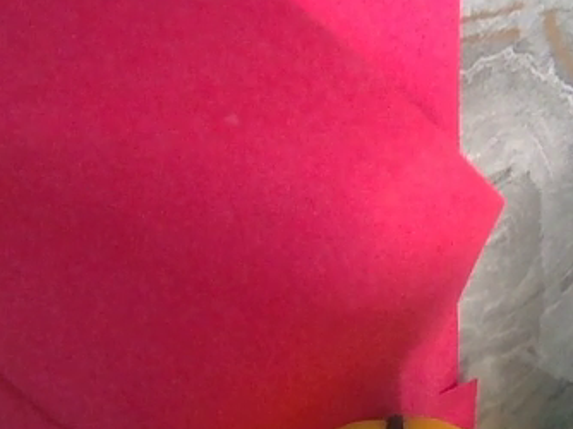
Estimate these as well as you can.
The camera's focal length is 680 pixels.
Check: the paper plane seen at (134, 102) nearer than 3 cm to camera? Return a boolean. False
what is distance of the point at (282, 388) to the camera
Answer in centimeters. Roughly 8 cm
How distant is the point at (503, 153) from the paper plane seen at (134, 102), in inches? Roughly 2 in
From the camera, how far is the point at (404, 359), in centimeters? Roughly 9 cm
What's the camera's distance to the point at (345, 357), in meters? Roughly 0.08 m
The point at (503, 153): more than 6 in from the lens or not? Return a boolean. False
